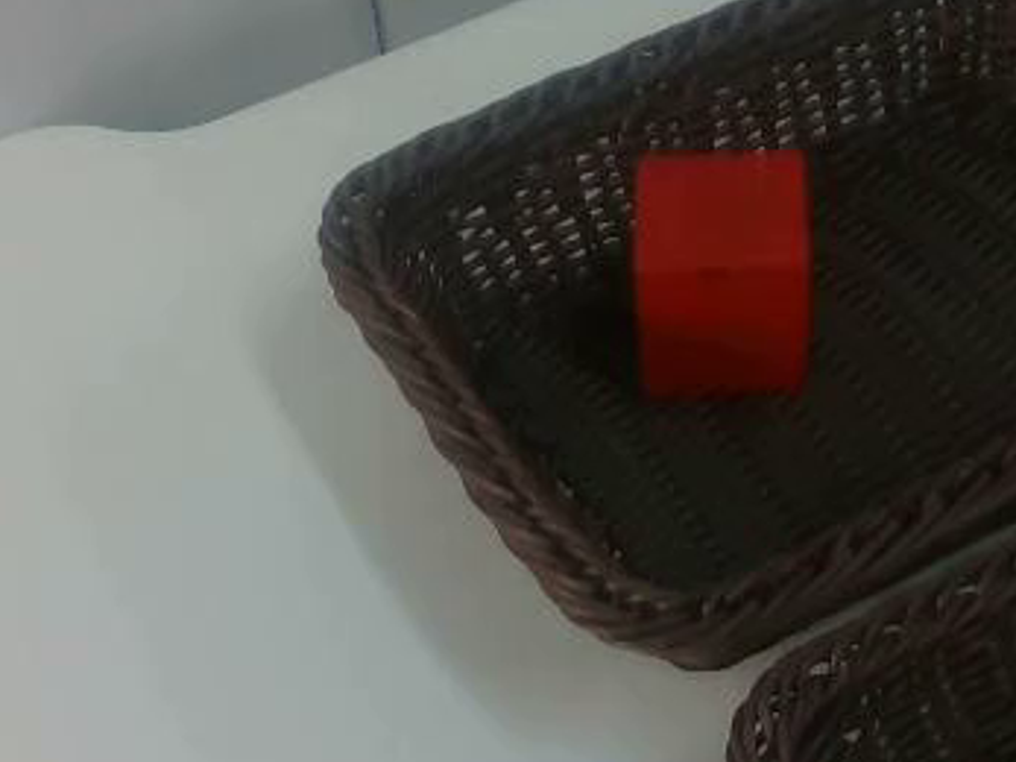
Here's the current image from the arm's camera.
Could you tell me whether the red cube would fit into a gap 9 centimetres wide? Yes.
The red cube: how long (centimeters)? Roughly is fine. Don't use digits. Seven centimetres.
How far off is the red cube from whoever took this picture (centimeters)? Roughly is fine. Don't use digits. Fifty centimetres.
